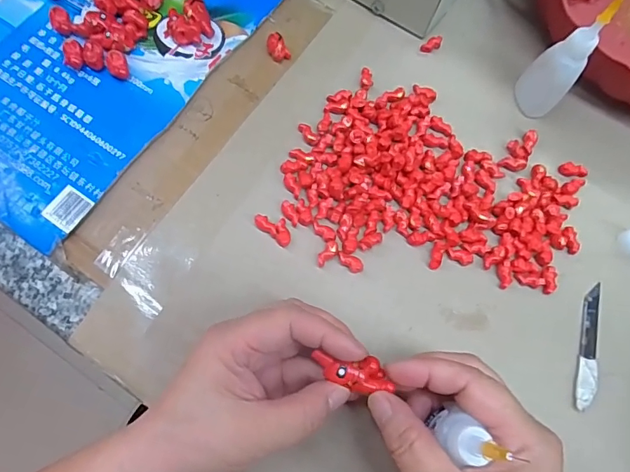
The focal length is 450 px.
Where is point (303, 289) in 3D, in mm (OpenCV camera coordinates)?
(-8, 34, 289)

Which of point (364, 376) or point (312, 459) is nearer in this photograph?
point (364, 376)

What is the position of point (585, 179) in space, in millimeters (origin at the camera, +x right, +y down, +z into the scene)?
(190, -40, 338)

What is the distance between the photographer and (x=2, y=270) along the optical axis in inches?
10.97

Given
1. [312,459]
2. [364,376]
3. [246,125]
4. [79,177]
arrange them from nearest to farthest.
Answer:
[364,376] < [312,459] < [79,177] < [246,125]

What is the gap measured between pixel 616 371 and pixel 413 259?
0.137 meters

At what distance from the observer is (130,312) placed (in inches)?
10.83

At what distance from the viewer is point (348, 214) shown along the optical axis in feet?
0.993

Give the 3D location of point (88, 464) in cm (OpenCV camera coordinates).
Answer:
(-11.3, 11.4, 21.9)

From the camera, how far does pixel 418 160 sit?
32.5 cm

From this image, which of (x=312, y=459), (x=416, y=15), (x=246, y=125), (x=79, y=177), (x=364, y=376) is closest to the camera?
(x=364, y=376)

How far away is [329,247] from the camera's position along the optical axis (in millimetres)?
296

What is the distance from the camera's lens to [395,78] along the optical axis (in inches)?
13.80

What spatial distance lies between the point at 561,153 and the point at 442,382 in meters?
0.216

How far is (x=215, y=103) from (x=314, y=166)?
88 mm

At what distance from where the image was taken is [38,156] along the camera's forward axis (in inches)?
11.61

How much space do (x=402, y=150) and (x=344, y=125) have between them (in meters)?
0.044

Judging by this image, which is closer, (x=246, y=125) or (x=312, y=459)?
(x=312, y=459)

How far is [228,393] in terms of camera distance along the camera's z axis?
0.692 feet

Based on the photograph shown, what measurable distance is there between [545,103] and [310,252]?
0.202m

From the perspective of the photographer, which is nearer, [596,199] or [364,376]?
[364,376]

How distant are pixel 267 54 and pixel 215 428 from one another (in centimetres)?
26.7

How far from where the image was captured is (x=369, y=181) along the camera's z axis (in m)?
0.313
